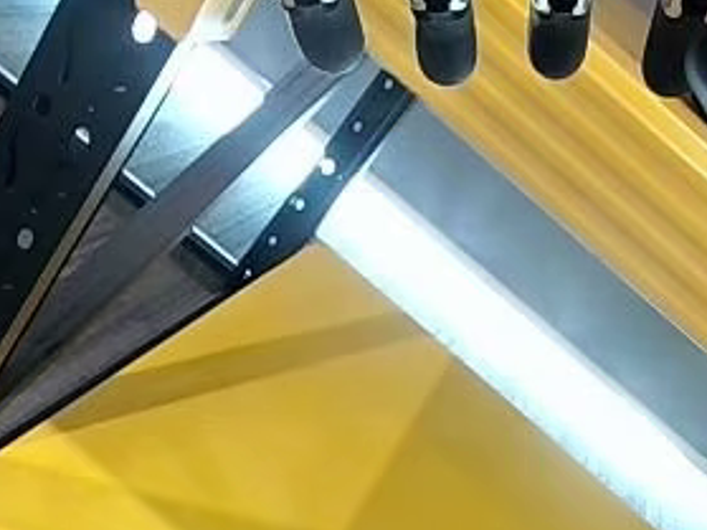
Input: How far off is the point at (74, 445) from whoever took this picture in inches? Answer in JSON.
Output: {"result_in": 18.8}
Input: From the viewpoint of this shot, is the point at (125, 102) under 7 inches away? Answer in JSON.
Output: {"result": false}
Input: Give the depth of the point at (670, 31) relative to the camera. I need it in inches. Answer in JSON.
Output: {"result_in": 6.3}
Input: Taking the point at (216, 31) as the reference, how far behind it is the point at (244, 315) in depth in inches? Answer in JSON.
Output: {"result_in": 13.9}
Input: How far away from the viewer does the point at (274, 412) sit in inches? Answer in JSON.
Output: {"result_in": 23.0}
